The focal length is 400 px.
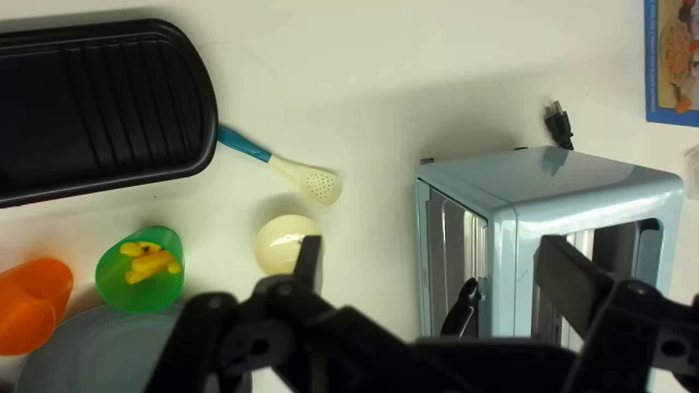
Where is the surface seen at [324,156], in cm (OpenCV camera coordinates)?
(-3.1, -4.7, 46.3)

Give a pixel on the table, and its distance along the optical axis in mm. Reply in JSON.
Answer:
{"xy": [377, 87], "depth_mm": 452}

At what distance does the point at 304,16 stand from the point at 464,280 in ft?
1.03

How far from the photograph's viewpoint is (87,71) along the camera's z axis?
0.38 m

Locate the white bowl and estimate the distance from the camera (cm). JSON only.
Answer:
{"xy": [279, 248], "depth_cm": 47.5}

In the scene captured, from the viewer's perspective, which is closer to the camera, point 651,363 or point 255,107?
point 651,363

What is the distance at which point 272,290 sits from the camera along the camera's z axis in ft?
0.38

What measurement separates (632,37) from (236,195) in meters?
0.53

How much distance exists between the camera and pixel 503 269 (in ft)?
1.02

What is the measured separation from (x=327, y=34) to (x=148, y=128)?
20.9cm

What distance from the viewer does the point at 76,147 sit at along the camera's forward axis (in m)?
0.40

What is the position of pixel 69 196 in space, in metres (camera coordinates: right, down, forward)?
(-0.281, -0.001, 0.400)

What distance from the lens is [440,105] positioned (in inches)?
18.76

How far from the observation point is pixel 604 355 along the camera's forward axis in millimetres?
82

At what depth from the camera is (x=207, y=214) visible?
453 millimetres

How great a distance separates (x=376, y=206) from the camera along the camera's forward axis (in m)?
0.50

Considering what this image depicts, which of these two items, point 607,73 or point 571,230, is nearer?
point 571,230

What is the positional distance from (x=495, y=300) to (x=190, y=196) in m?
0.33

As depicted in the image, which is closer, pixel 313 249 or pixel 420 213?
pixel 313 249
